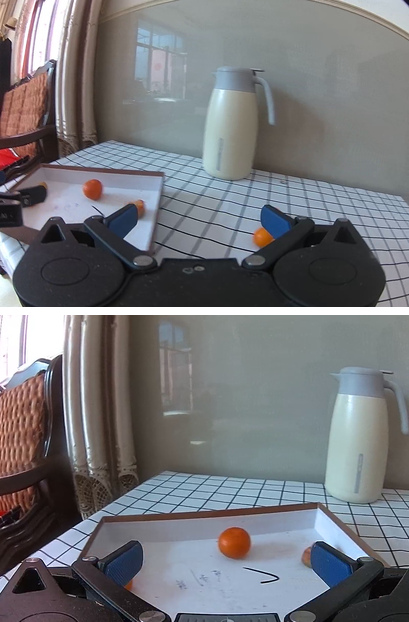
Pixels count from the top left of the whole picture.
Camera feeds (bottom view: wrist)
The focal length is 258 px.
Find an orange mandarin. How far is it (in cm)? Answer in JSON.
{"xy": [234, 542], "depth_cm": 31.6}
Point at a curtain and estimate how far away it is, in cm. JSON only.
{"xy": [97, 382], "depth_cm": 58.3}
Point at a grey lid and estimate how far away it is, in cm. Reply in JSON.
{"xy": [361, 381], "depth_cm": 42.1}
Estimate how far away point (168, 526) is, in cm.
36.1
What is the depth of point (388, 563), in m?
0.29
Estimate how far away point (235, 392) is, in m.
0.62
